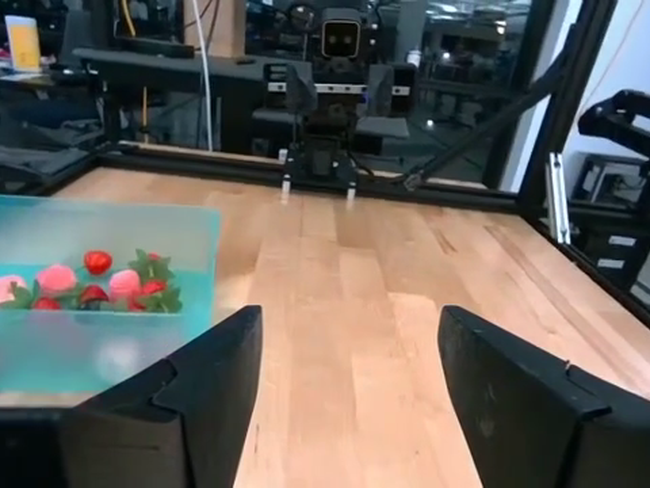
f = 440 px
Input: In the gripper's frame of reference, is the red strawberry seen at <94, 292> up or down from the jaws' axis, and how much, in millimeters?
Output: It's 105 millimeters down.
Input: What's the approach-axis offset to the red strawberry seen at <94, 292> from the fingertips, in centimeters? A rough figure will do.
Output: About 24 centimeters along the axis.
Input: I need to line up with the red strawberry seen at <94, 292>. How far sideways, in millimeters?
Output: It's 195 millimeters to the left.
